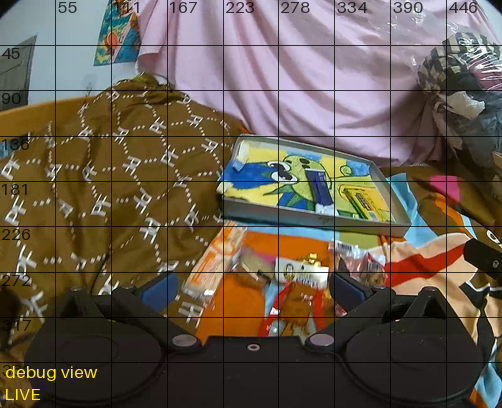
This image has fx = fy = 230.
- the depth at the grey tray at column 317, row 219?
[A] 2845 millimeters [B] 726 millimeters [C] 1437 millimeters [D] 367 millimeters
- D
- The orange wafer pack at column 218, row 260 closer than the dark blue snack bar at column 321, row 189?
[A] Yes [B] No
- A
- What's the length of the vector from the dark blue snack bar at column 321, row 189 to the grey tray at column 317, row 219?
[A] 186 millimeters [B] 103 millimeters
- B
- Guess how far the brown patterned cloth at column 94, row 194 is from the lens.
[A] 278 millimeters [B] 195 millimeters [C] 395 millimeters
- A
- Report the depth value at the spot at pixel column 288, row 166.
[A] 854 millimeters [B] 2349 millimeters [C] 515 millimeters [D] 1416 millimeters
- C
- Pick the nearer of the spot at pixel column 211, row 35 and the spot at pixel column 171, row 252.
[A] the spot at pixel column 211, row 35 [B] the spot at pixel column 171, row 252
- B
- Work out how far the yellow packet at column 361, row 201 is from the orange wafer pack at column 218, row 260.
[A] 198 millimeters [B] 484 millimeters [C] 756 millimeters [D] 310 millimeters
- D
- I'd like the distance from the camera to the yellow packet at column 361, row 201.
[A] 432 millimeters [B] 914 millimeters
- A
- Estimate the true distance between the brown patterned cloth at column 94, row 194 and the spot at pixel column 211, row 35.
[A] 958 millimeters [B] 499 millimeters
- B
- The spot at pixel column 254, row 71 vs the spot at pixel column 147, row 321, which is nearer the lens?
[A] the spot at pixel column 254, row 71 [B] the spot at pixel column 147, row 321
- B
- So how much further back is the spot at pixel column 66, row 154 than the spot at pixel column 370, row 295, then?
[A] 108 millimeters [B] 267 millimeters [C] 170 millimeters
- C
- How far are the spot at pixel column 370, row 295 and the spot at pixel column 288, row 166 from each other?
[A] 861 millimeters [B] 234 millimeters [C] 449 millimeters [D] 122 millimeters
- C
